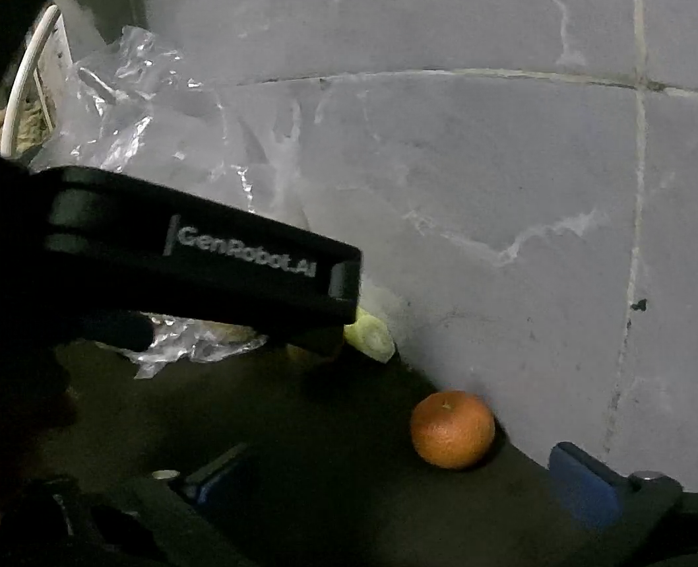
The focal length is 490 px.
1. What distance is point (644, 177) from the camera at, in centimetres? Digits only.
9.7
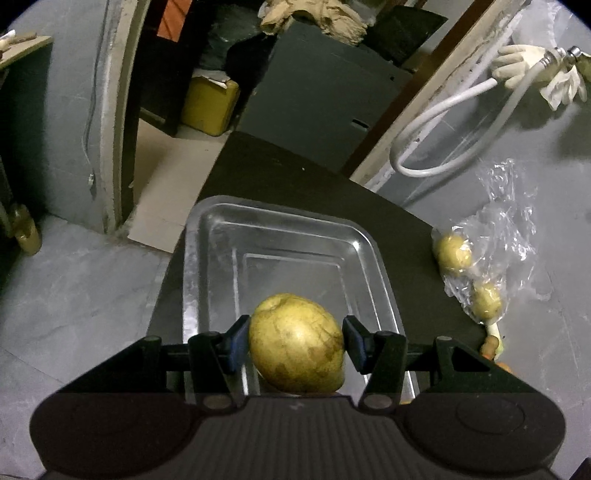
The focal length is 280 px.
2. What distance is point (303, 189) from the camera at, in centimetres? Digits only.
33.3
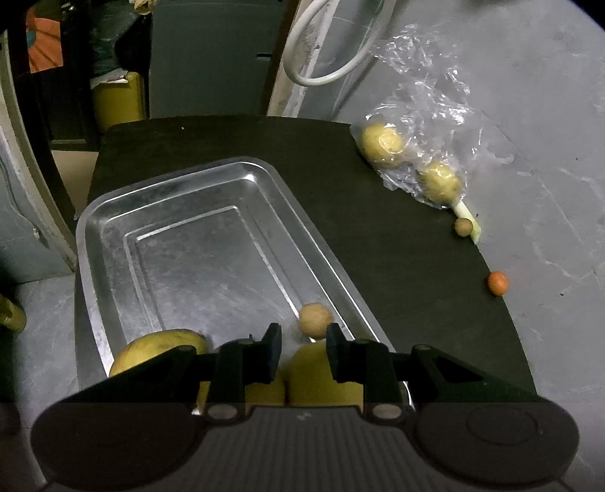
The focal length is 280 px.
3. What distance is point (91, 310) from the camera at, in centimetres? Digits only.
16.1
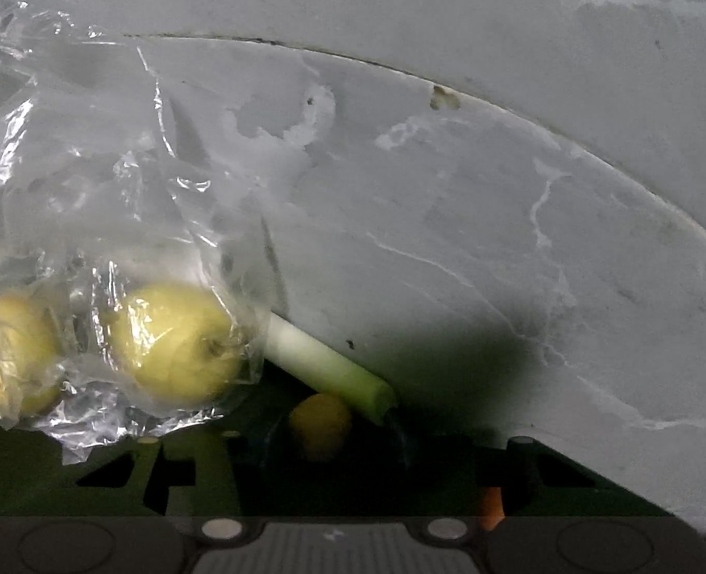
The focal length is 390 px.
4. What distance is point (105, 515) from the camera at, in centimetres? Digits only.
5.2
